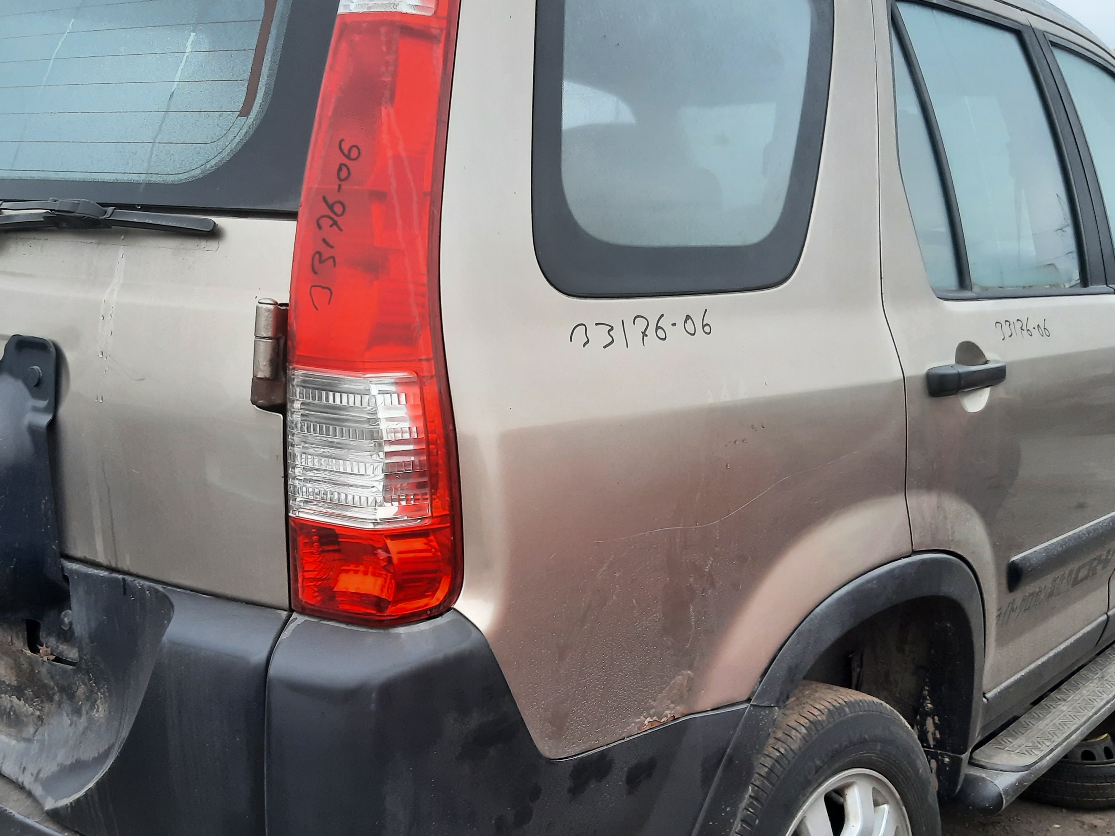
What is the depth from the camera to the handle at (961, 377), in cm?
175.0
